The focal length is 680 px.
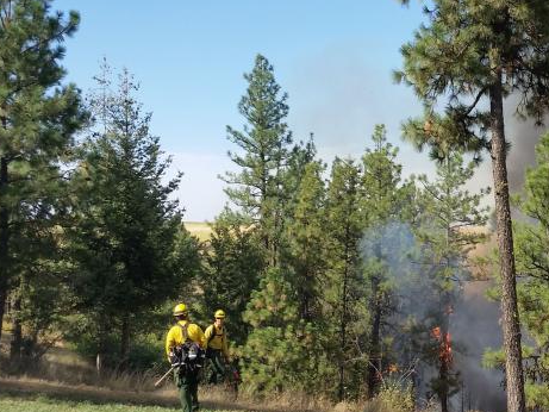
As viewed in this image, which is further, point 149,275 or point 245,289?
point 245,289

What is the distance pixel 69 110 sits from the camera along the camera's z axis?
97.1 ft

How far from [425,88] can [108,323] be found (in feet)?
68.3

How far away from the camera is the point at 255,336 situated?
29.1 meters

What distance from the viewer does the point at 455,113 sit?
1732 centimetres

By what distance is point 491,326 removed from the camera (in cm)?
4206

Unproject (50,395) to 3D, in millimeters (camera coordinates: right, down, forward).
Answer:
(-5013, 4461, 18068)

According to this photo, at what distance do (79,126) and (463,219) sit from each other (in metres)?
23.5

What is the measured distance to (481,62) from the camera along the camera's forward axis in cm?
1648

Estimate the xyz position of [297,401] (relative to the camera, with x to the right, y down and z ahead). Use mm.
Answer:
(716, 5383, 19369)

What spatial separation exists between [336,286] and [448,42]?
20.5 m

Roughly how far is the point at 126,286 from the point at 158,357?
53.0ft

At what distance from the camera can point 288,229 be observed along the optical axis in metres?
35.8

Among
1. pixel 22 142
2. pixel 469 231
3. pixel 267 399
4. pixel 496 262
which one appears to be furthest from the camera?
pixel 469 231

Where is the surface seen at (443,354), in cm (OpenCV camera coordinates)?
(972, 860, 3864)

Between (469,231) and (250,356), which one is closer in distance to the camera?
(250,356)

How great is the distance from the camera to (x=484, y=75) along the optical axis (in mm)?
16416

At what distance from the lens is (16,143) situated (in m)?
28.7

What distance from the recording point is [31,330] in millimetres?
34744

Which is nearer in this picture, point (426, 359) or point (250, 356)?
point (250, 356)

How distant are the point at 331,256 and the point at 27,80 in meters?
14.9

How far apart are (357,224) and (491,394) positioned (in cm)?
1884

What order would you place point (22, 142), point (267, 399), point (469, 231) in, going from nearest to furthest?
point (267, 399), point (22, 142), point (469, 231)
